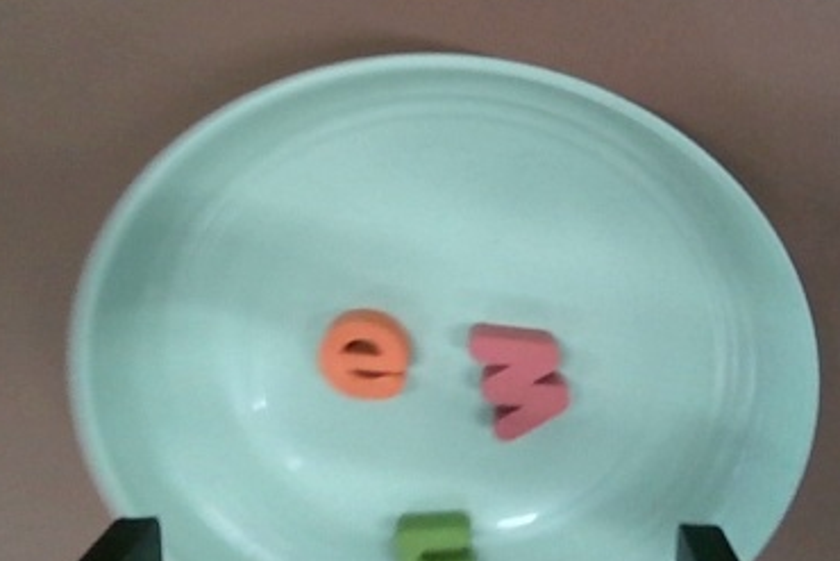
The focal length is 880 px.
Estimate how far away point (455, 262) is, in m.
0.243
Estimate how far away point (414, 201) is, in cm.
23.6
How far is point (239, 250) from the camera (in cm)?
24.2
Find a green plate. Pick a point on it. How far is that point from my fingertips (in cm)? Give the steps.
Where the fingertips would meet: pixel (426, 543), depth ≈ 16.4 cm
Green plate: pixel (210, 223), depth ≈ 23.6 cm
Ahead = object depth - fingertip depth = 23.6 - 16.4 = 7.2 cm
Right of the fingertips ≈ -6.3 cm
Down from the fingertips ≈ -6.0 cm
Distance = √(ahead² + right² + down²) = √(7.2² + (-6.3)² + (-6.0)²) = 11.3 cm
